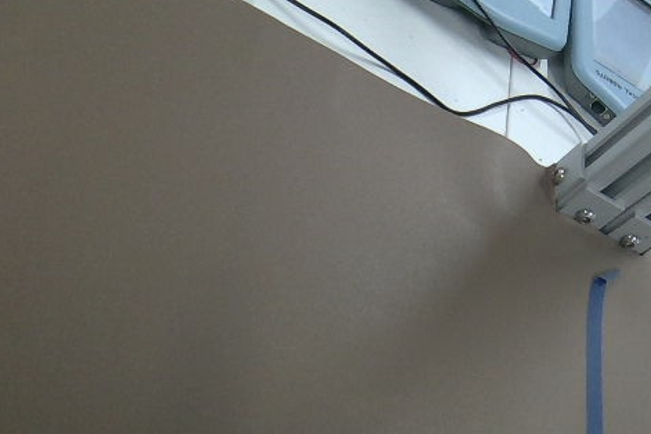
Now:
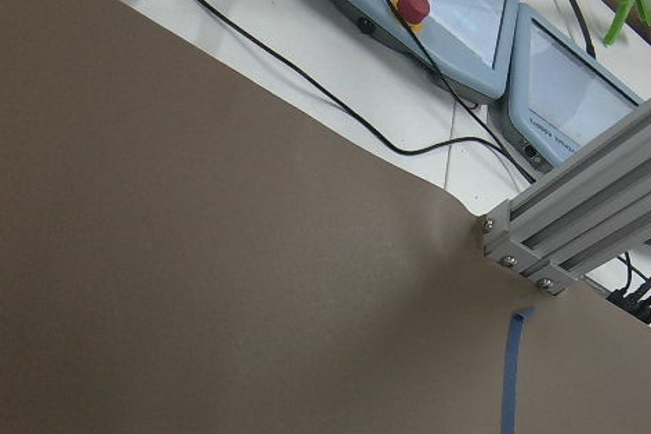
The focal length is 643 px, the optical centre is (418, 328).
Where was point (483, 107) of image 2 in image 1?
[543, 61]
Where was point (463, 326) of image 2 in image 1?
[536, 293]
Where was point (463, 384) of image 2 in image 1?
[539, 361]
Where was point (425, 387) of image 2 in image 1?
[494, 365]
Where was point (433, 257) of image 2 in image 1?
[496, 215]
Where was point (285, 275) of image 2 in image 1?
[323, 238]
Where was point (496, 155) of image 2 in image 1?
[560, 113]
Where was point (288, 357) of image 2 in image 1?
[329, 332]
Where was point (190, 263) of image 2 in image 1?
[209, 225]
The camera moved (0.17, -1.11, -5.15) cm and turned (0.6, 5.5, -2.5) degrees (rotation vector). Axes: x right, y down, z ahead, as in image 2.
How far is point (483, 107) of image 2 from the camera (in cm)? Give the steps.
In image 1: (543, 61)
Lens distortion: small
Without the rotation = (543, 61) rotated by (-0.6, -5.5, 2.5) degrees = (491, 77)
Shift in y = 77 - 107 = -30 px
Pixels from centre = 77 - 328 = -251 px
Depth = (focal length × move down - pixels from centre × move ahead) / shift = (643 × (-1.11) - (-251) × (-5.15)) / (-30) = (-713.73 - 1292.65) / (-30) = -2006.38 / (-30) = 66.9 cm
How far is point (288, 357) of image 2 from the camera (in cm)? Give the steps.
In image 1: (329, 332)
Lens distortion: small
Without the rotation = (329, 332) rotated by (-0.6, -5.5, 2.5) degrees = (265, 334)
Shift in x = 265 - 288 = -23 px
Pixels from centre = 265 - 418 = -153 px
Depth = (focal length × move right - pixels from centre × move ahead) / shift = (643 × 0.17 - (-153) × (-5.15)) / (-23) = (109.31 - 787.95) / (-23) = -678.64 / (-23) = 29.5 cm
